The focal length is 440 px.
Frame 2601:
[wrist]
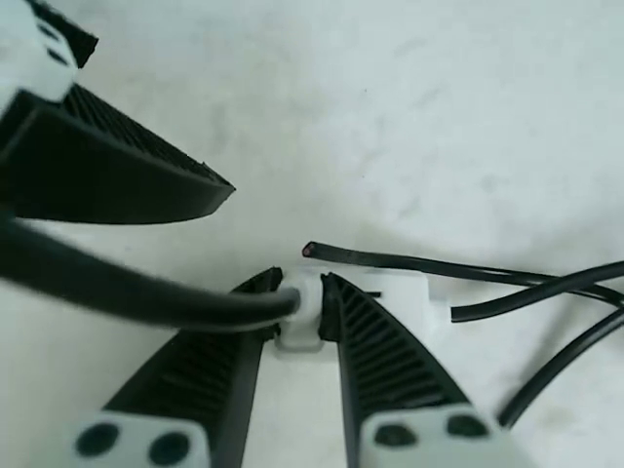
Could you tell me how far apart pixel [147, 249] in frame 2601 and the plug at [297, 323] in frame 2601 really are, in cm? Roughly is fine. About 6 cm.
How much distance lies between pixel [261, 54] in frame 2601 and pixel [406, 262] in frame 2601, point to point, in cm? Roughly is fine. About 10 cm.
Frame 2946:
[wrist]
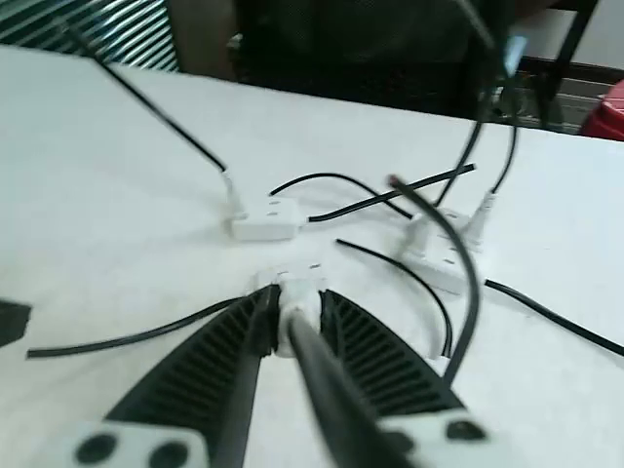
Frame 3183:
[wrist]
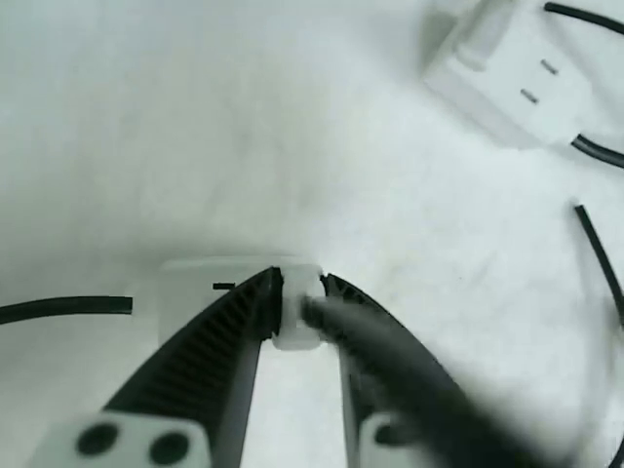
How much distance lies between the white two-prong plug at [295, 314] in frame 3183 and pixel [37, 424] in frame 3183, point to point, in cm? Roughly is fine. About 10 cm.
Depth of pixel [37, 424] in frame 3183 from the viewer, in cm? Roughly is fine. About 14 cm.
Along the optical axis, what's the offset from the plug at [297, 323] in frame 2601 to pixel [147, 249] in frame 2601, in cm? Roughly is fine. About 3 cm.
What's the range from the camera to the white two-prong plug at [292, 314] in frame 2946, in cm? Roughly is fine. About 12 cm.
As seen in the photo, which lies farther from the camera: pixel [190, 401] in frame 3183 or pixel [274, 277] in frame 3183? Pixel [274, 277] in frame 3183.
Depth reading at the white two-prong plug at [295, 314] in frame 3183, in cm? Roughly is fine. About 12 cm.
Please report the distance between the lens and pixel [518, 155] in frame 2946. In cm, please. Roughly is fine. About 41 cm.
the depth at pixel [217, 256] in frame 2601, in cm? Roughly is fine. About 16 cm.
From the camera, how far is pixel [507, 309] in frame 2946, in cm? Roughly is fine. About 29 cm.
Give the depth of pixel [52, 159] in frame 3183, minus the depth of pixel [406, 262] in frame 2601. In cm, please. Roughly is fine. -2 cm.
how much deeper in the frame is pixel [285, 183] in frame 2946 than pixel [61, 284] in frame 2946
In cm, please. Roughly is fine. About 7 cm.
